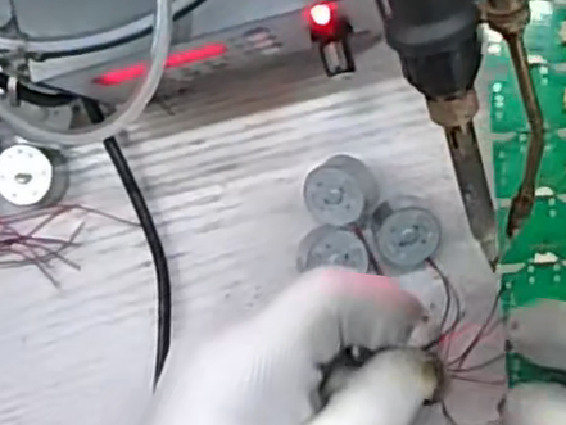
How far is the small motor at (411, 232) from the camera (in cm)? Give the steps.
Edges: (407, 201), (406, 271)
Physical size ~ 2.6 cm
Size in pixels = sqrt((407 - 406)**2 + (271 - 201)**2) = 70 px
Focal length ~ 890 px
Distance from the camera = focal length * physical size / size in pixels = 890 * 2.6 / 70 = 33.1 cm
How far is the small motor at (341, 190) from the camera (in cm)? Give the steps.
Edges: (302, 192), (380, 192)
Physical size ~ 2.9 cm
Size in pixels = 380 - 302 = 78 px
Distance from the camera = focal length * physical size / size in pixels = 890 * 2.9 / 78 = 33.1 cm
